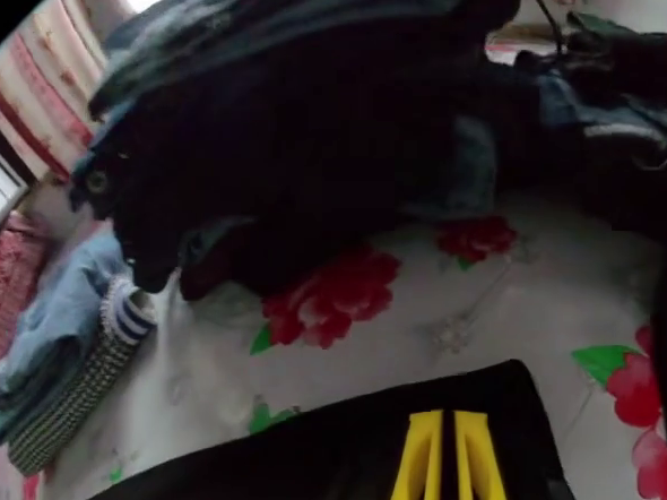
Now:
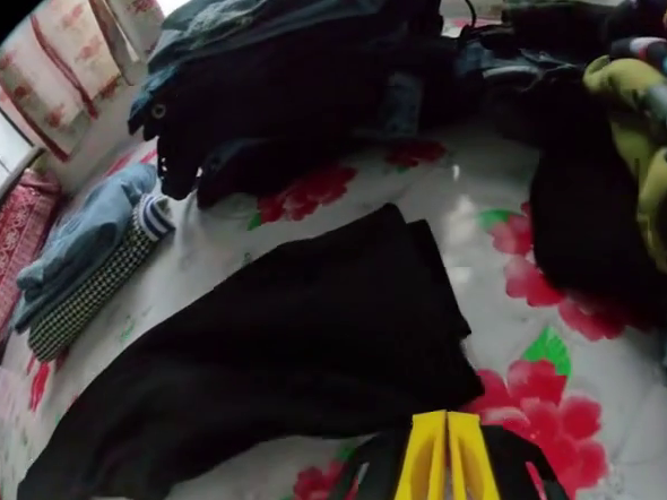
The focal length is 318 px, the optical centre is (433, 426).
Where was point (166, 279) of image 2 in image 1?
[153, 410]
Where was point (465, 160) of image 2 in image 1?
[549, 252]
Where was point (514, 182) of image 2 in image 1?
[621, 294]
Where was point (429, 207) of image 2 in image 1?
[516, 337]
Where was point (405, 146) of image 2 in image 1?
[461, 224]
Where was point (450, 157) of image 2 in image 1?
[527, 246]
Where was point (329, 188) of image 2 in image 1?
[365, 292]
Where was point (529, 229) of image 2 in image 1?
[653, 378]
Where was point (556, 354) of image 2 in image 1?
out of view
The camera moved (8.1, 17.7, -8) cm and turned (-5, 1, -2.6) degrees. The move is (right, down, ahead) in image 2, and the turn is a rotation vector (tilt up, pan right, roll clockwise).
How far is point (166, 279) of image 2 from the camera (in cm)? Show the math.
Match in image 1: (153, 410)
Lens distortion: too large to triangulate
Depth ≈ 38.6 cm
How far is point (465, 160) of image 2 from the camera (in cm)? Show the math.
Match in image 1: (549, 252)
Lens distortion: too large to triangulate
Depth ≈ 36.5 cm
